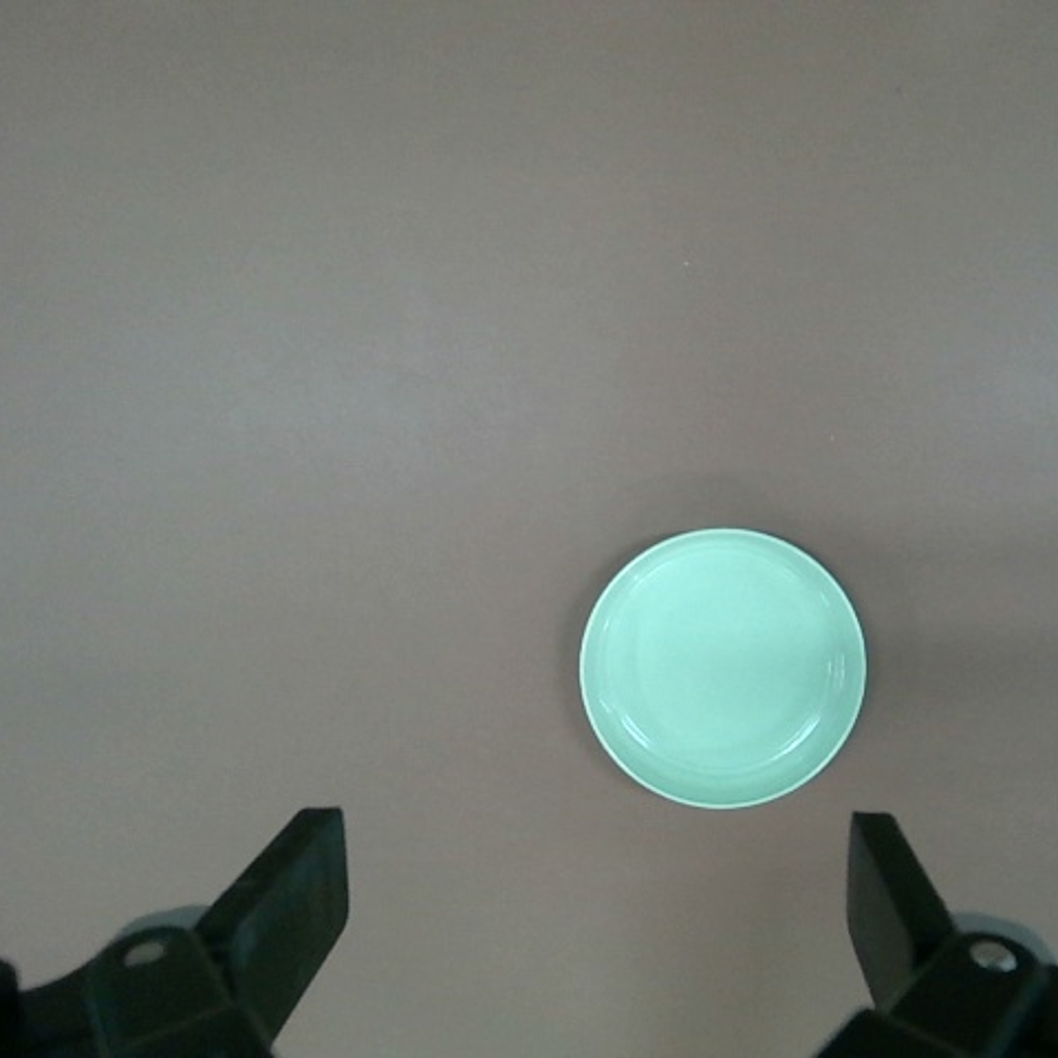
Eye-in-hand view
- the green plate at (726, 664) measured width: 20.1 cm
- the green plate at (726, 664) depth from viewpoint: 62.0 cm
